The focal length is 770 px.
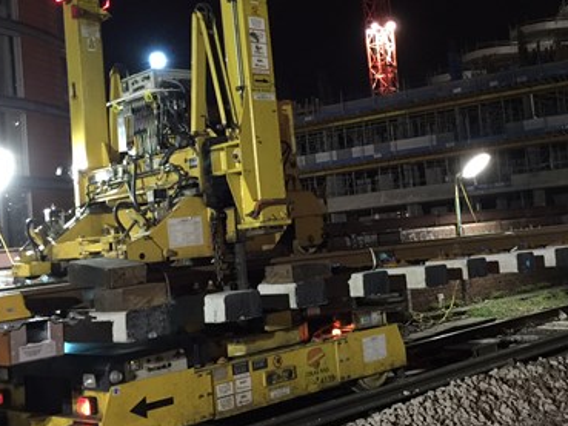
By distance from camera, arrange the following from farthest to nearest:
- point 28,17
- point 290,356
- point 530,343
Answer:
point 28,17 > point 530,343 > point 290,356

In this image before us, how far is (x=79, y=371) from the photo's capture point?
6510 mm

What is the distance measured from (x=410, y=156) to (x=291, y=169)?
137 ft

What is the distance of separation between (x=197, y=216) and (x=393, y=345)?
8.68ft

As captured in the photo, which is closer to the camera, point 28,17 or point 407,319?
point 407,319

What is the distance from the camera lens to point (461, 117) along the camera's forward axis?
48904 mm

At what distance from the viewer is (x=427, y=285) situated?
861cm

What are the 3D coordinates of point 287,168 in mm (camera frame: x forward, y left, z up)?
(9201, -41, 536)

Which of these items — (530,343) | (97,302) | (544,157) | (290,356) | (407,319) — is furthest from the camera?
(544,157)

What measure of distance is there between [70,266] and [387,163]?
46035mm

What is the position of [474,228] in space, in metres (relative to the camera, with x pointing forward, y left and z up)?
(26.31, -6.61, -0.54)

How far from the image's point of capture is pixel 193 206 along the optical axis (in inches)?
300

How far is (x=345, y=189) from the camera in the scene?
5428cm

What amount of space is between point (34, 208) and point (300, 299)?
80.7 feet

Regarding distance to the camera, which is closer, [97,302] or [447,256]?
[97,302]

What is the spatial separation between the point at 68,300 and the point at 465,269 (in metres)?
4.49

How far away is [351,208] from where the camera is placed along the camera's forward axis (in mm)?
53147

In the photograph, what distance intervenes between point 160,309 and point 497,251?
6.32 m

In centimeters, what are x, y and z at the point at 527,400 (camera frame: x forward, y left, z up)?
(690, -219, -169)

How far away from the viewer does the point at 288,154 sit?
30.2 feet

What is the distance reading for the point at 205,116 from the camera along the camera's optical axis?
27.4 ft

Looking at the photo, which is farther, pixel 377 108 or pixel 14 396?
pixel 377 108

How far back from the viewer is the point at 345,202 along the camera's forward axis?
53153 millimetres
